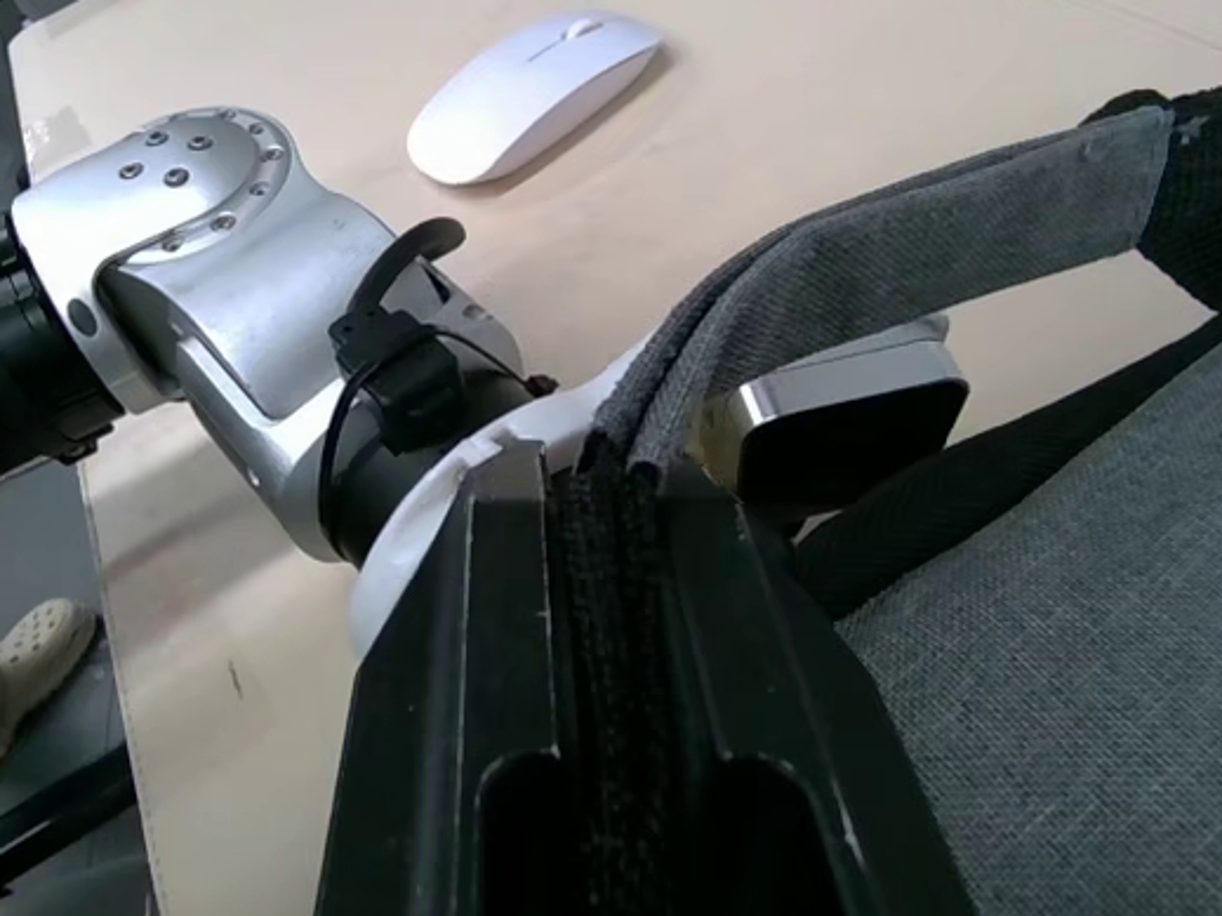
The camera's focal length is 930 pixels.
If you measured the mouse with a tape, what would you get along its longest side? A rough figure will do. 104mm.
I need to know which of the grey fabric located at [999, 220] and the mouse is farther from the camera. The mouse.
